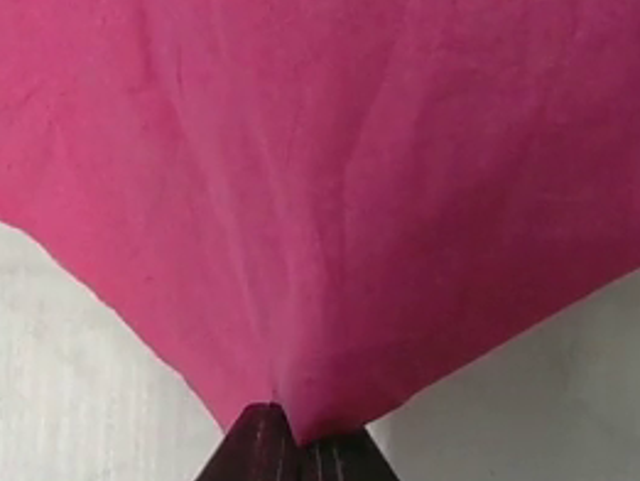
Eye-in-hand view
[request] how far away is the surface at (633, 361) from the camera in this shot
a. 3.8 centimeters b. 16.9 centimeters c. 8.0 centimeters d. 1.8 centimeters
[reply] b. 16.9 centimeters
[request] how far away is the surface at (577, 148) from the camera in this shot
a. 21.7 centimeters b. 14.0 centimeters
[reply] b. 14.0 centimeters
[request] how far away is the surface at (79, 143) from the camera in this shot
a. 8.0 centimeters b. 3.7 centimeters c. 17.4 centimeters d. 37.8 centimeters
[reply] c. 17.4 centimeters
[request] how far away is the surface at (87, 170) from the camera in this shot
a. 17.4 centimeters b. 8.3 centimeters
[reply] a. 17.4 centimeters
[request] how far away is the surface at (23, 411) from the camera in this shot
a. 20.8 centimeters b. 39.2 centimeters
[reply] a. 20.8 centimeters
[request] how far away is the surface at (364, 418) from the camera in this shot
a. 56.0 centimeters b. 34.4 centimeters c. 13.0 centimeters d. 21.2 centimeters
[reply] c. 13.0 centimeters
